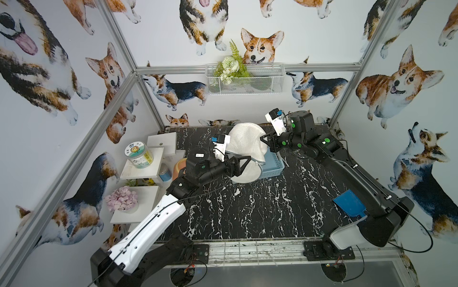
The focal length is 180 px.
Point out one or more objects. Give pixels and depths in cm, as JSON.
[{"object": "white tiered wooden shelf", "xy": [150, 183], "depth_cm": 92.7}, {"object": "pink flower bunch", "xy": [122, 198], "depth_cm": 64.2}, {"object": "green labelled round jar", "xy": [139, 155], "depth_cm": 70.6}, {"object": "green artificial fern plant", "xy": [232, 67], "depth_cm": 78.7}]
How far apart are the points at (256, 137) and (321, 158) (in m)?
0.269
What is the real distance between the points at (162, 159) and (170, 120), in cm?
50.4
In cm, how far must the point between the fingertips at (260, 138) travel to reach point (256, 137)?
2.3
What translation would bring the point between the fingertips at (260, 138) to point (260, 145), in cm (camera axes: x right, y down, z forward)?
0.1, 3.1, 0.8
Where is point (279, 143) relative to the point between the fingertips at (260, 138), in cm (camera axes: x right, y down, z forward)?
5.7, 2.0, -9.3
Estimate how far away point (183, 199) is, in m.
0.489
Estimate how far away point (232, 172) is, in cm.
59.4
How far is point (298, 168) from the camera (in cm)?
102.6
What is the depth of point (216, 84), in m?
0.882
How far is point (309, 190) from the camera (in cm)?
93.7
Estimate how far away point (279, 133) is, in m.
0.629
